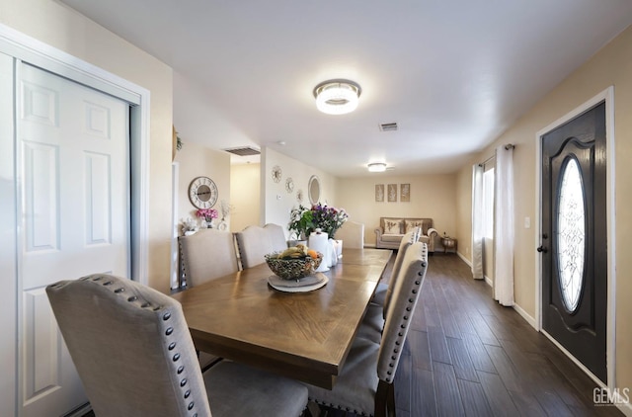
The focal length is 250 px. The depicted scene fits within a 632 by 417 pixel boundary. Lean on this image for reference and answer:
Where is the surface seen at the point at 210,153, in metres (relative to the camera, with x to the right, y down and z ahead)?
(-1.87, -0.97, 4.41)

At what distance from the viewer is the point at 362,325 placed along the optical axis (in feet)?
5.20

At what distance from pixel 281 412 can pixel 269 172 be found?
378 cm

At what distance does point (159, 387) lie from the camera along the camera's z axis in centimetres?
55

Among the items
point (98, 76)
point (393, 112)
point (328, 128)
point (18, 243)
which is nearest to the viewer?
point (18, 243)

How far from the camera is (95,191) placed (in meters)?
1.54

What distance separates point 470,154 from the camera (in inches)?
183

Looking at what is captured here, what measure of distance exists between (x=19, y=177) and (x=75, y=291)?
121 centimetres

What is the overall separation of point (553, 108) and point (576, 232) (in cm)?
114

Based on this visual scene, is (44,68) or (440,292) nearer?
(44,68)

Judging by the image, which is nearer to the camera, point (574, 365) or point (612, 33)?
point (612, 33)

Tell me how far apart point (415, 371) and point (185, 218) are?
3692 millimetres

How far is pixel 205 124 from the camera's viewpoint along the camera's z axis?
3135 millimetres

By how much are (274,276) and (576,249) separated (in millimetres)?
2372

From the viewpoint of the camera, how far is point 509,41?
1588 millimetres

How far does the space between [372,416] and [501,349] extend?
1.80 meters

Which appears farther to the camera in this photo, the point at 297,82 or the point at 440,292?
the point at 440,292

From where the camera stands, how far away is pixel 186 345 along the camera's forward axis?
1.80 ft

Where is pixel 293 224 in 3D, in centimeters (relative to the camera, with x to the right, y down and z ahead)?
(-18, 13, 205)

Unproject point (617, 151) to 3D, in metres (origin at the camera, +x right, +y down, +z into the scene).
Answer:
(1.88, -0.35, 1.55)

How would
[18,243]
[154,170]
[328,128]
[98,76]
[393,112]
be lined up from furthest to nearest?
[328,128] → [393,112] → [154,170] → [98,76] → [18,243]

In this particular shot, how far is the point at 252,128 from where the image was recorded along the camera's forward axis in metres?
3.32

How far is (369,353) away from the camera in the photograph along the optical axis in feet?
4.06
